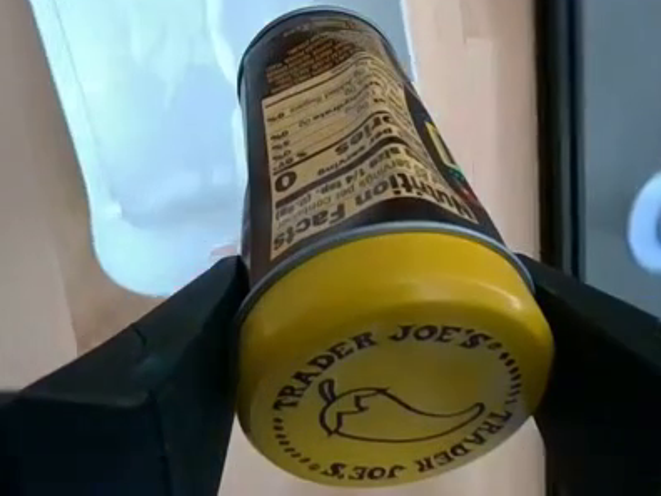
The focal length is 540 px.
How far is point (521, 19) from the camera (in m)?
0.33
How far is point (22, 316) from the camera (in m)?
0.26
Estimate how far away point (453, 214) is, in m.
0.08
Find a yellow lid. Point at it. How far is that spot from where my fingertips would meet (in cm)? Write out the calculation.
Where the fingertips would meet: at (369, 287), depth ≈ 10.9 cm
Yellow lid: at (396, 348), depth ≈ 7.0 cm
Ahead = object depth - fingertip depth = 7.0 - 10.9 = -3.9 cm
Right of the fingertips ≈ 0.0 cm
Down from the fingertips ≈ 0.1 cm
Straight-line distance = √(ahead² + right² + down²) = √((-3.9)² + 0.0² + 0.1²) = 3.9 cm
